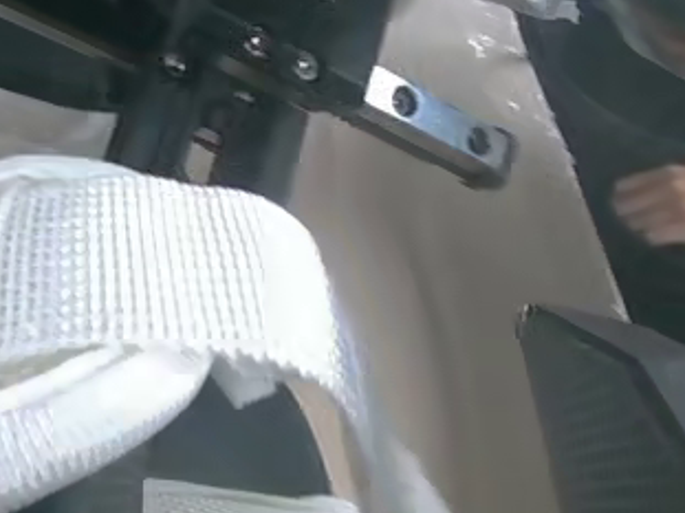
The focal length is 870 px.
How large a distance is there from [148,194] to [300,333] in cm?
1.8

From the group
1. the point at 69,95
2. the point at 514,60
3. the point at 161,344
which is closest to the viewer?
the point at 161,344

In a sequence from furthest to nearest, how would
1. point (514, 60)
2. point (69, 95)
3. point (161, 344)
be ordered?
point (514, 60) → point (69, 95) → point (161, 344)

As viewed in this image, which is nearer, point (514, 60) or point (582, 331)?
point (582, 331)

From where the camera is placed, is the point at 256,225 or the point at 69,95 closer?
the point at 256,225

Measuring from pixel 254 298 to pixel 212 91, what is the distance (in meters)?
0.092

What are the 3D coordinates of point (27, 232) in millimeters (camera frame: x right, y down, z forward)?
(-27, -2, 73)

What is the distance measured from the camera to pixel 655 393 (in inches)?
2.90

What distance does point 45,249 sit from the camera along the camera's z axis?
0.071m

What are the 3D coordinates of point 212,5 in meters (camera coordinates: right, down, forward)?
(-0.021, -0.041, 0.144)

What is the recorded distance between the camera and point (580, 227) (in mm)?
354

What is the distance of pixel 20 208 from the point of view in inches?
3.00

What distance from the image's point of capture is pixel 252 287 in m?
0.076

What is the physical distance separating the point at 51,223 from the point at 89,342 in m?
0.014

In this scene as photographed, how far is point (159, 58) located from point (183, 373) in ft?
0.346

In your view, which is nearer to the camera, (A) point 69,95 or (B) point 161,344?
(B) point 161,344

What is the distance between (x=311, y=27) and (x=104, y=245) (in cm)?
8.7

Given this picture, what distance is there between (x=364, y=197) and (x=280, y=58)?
0.472ft

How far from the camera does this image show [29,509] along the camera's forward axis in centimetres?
6.3

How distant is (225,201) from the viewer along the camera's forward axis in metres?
0.082

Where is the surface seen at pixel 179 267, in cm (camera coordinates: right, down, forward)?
(-1.4, 0.1, 7.3)

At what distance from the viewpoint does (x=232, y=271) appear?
76 mm

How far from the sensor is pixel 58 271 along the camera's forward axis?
7.0 centimetres
